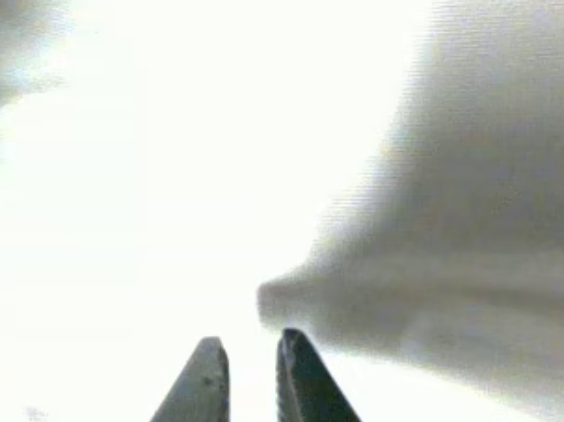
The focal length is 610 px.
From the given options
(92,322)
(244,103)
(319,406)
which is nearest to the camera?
(319,406)

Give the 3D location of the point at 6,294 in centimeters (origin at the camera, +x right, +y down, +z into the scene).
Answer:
(-6.0, 1.8, 12.9)

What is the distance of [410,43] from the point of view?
0.285 feet

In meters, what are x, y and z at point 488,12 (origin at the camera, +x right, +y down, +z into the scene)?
(0.028, -0.027, 0.082)

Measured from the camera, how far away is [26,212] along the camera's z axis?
11.9 centimetres

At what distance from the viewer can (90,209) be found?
0.115 meters

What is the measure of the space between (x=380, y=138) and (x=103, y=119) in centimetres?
4.9

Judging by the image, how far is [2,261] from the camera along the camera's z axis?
0.126 m

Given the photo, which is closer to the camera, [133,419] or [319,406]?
[319,406]

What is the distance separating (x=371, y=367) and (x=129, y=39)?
7.1cm

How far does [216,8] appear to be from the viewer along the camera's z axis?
92 millimetres

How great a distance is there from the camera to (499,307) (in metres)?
0.100

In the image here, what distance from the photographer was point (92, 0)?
0.097 m

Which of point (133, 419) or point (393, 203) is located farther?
point (133, 419)

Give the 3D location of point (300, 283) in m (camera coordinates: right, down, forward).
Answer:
(0.003, 0.013, 0.108)

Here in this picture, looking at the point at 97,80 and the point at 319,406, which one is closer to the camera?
the point at 319,406

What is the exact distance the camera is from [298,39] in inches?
3.57

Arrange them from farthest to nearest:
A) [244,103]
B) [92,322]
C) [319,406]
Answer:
[92,322] → [244,103] → [319,406]

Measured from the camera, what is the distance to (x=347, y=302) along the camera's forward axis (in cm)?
10.7

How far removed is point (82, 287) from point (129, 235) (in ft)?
0.059

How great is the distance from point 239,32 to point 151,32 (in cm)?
1.5

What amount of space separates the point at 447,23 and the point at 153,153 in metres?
0.053
